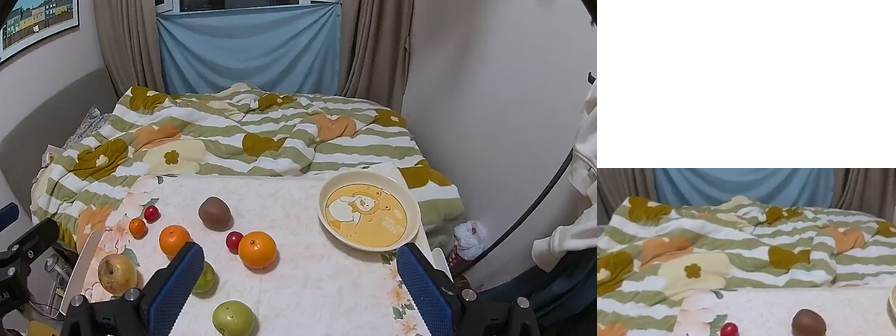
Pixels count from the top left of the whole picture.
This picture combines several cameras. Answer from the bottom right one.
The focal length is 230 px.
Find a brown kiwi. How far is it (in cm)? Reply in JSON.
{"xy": [808, 324], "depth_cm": 39.3}
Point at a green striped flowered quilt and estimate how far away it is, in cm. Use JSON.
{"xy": [693, 263], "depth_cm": 86.6}
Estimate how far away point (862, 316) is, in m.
0.445
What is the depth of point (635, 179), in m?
1.296
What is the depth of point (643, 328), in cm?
66.5
